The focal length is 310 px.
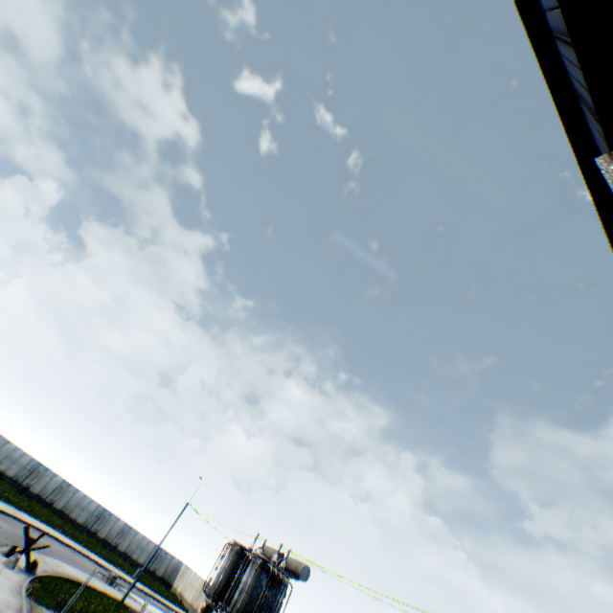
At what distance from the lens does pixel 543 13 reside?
702 cm

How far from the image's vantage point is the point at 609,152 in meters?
4.27

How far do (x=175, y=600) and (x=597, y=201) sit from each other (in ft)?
190

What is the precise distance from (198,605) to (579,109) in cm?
5943

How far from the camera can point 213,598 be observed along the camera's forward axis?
54.9ft

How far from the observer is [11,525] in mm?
24828

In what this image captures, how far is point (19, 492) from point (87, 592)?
2567 centimetres

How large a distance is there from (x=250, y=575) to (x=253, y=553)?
2.39 meters

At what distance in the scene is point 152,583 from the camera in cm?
3962

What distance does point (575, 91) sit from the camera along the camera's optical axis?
6773mm

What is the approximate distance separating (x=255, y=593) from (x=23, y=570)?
45.6ft

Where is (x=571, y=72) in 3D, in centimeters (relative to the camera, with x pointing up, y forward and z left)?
(464, 607, -525)

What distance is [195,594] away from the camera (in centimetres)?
4256

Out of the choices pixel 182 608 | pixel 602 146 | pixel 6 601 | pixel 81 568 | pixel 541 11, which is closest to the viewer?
pixel 602 146

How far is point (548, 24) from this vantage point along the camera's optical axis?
22.5 ft

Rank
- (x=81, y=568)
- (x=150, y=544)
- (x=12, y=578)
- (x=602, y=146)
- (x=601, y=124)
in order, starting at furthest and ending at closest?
1. (x=150, y=544)
2. (x=81, y=568)
3. (x=12, y=578)
4. (x=602, y=146)
5. (x=601, y=124)

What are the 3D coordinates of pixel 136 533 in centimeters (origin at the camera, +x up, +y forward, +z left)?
(-3400, 4600, 2552)

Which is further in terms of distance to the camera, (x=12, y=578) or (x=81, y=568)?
(x=81, y=568)

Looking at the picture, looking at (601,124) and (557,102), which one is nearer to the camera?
(601,124)

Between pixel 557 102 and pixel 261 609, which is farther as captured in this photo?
pixel 261 609

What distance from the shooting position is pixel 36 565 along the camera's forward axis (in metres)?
18.5

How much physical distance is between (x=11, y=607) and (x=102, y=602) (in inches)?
369

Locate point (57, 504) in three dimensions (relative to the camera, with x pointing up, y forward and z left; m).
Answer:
(-26.60, 41.22, 33.43)
